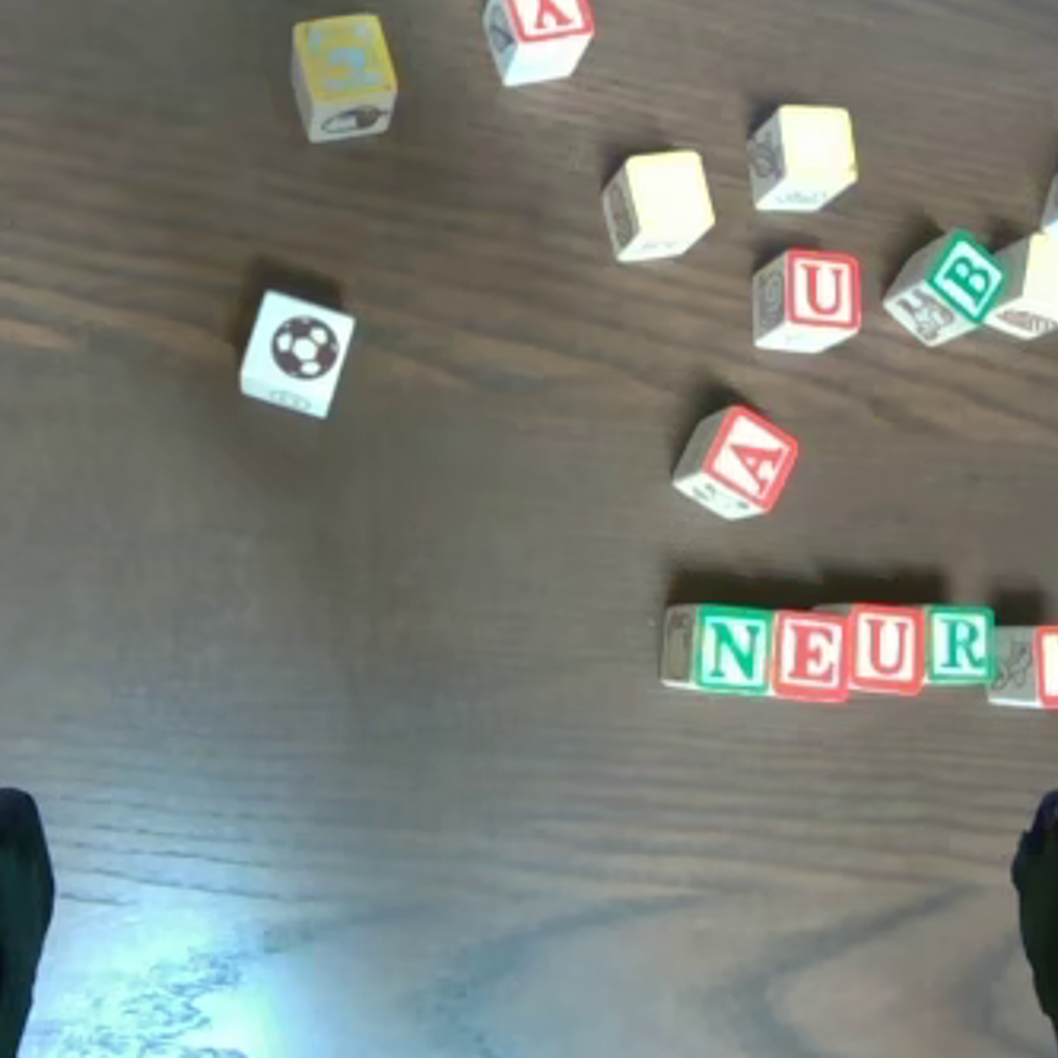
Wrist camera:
Is the yellow-faced cube at 656,198 too wide for gripper fingers that max out at 20 mm?
1. No
2. Yes
Answer: 2
Considering the gripper fingers open to 20 mm, is the red-faced cube at 811,281 too wide to fit between them?
1. No
2. Yes
Answer: 2
Tell me: right or left, which way does the red-faced cube at 811,281 have to move to be centred across the width of the photo?
1. left
2. right
Answer: 1
